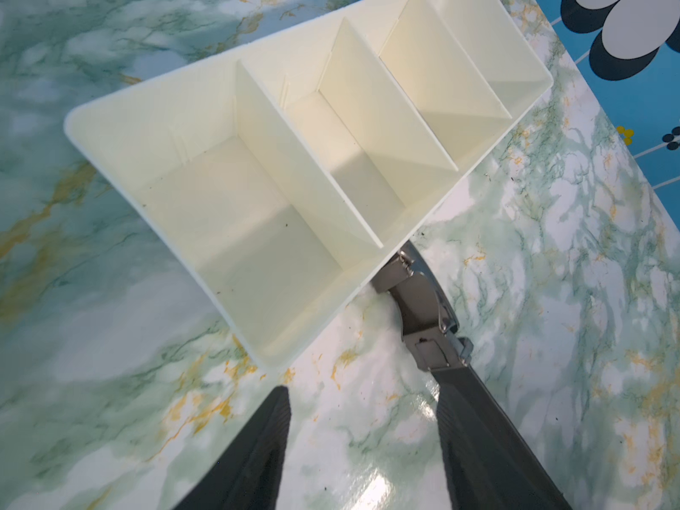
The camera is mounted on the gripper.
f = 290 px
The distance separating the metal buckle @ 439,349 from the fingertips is 11 cm.
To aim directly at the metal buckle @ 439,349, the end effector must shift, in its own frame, down.
